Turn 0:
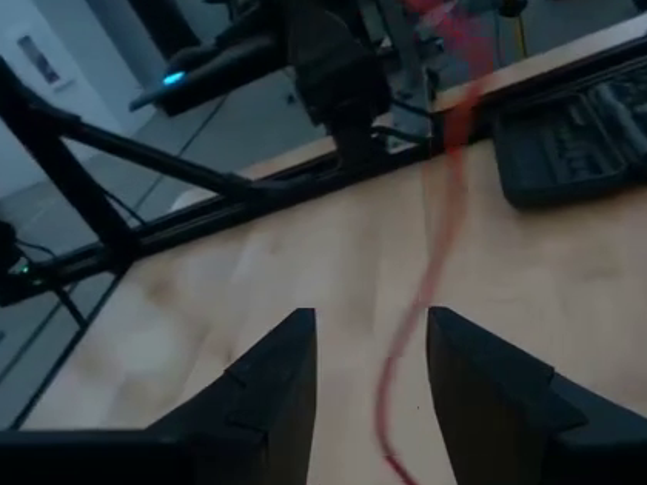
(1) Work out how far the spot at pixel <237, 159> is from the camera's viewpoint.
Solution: I'd say 134.7 inches.
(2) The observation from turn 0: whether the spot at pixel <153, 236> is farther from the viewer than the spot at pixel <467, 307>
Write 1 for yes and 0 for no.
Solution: 1
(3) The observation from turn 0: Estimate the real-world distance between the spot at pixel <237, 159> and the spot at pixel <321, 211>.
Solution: 116.5 inches or so.
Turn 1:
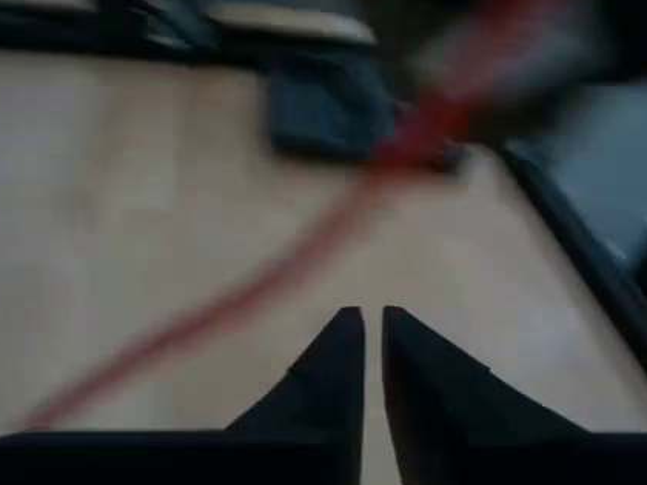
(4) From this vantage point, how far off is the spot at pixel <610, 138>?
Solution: 91.8 inches.
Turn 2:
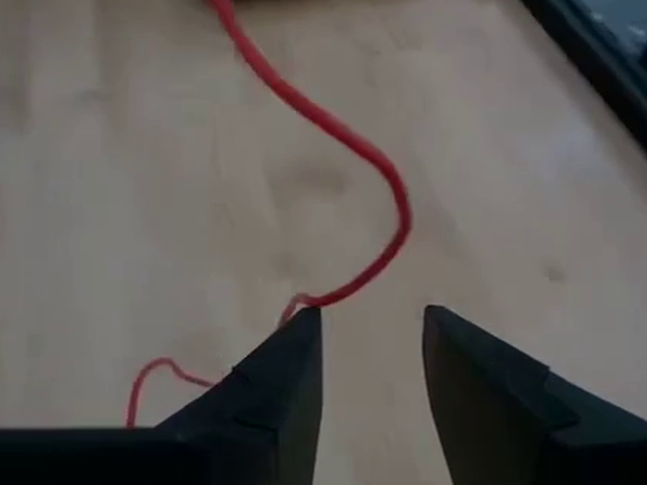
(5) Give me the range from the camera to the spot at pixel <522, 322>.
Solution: 9.3 inches from the camera.
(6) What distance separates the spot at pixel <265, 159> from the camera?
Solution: The depth is 11.3 inches.
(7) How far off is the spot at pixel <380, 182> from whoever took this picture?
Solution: Close to 11.0 inches.
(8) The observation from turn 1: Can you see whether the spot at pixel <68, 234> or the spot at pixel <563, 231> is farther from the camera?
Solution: Farther: the spot at pixel <563, 231>
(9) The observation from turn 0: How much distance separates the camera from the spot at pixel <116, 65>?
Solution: The camera is 198.4 inches from the spot at pixel <116, 65>.
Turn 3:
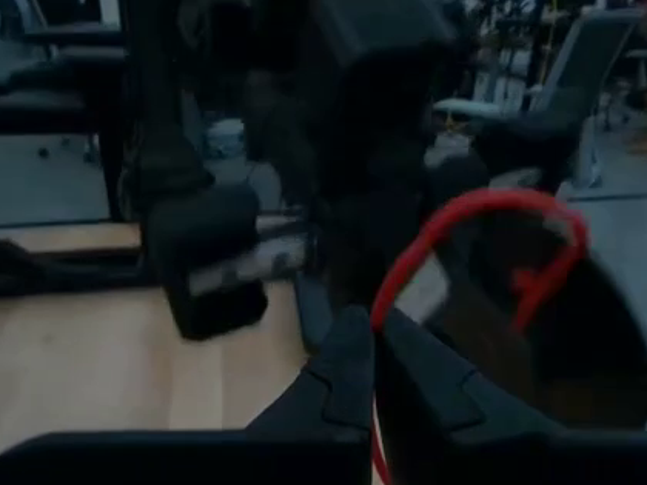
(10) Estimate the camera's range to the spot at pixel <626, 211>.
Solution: It's 116.6 inches away.
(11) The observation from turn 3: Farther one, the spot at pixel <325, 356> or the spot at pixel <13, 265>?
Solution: Probably the spot at pixel <13, 265>.
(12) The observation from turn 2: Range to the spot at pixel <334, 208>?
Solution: The spot at pixel <334, 208> sits about 10.6 inches away.
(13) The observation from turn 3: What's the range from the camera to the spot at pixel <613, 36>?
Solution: 66.6 inches, roughly.
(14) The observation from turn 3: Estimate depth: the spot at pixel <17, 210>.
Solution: The depth is 104.1 inches.
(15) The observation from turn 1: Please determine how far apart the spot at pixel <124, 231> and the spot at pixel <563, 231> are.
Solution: My estimate is 12.9 inches.
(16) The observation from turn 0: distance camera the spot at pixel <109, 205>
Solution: I'd estimate 26.4 inches.
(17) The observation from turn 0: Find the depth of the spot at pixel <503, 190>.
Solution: Close to 16.3 inches.
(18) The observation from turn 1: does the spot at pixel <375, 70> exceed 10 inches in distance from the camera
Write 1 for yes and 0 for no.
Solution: 1
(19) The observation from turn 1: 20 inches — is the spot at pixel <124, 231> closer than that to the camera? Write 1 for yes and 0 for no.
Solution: 1
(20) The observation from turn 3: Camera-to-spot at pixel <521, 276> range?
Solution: Approximately 5.5 inches.
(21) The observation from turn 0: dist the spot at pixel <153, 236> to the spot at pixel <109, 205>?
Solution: roughly 2.8 inches
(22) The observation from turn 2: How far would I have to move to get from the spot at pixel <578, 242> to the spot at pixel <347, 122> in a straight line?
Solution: approx 5.7 inches
